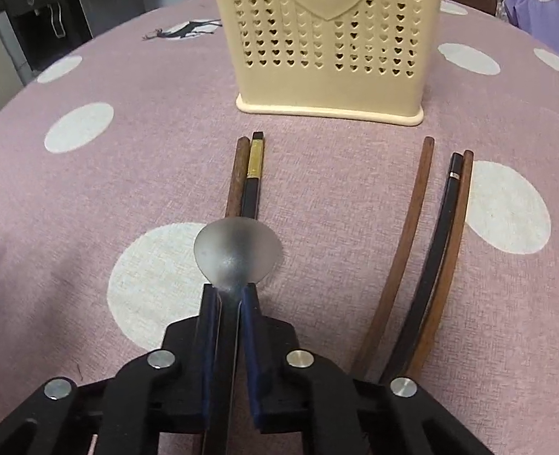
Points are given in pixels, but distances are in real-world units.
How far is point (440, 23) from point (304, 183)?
337 millimetres

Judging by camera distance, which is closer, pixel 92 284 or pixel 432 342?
pixel 432 342

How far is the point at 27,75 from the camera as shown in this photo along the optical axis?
2.527 ft

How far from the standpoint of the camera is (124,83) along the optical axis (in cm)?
28.0

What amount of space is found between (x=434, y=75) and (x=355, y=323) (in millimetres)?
230

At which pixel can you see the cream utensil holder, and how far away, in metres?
[328, 3], 0.153 metres

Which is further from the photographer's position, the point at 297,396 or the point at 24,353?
the point at 24,353

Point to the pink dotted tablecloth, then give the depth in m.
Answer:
[129,161], 0.204 m

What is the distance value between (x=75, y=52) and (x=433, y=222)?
48.9 cm

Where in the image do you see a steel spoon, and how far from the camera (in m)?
(237, 250), 0.147 m

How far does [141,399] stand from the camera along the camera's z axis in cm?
6.2

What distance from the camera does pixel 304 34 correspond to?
0.174 metres

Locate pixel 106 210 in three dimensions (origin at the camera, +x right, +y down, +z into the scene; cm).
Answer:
(-10.1, -0.9, 17.9)

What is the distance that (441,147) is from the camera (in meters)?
0.195

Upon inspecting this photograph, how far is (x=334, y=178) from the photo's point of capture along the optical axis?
0.183 metres

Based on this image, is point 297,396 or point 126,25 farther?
point 126,25

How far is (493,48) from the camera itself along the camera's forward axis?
29.4 centimetres

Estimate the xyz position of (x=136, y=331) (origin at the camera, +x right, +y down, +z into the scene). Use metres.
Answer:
(-0.062, 0.047, 0.135)

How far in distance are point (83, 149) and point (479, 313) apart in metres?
0.273

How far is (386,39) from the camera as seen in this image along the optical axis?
0.545 feet
